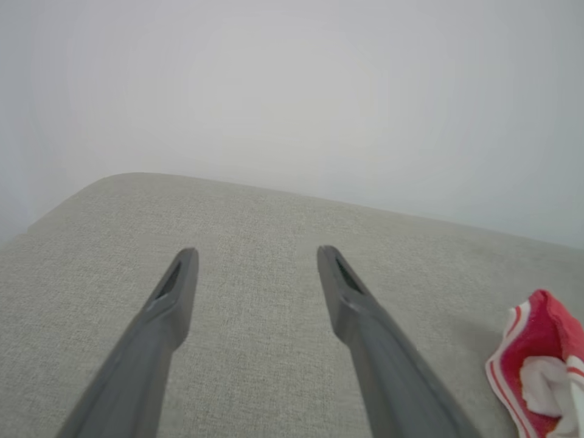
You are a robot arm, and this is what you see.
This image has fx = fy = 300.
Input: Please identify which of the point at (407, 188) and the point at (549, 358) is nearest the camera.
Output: the point at (549, 358)
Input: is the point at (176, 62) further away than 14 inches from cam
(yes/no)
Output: yes
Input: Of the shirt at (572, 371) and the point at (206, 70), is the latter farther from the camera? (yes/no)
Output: yes
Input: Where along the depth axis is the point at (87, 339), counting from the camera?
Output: 8.3 inches
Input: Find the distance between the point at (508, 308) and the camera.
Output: 12.4 inches
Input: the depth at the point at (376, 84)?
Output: 21.7 inches
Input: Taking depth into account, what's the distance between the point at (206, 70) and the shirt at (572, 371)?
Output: 23.8 inches
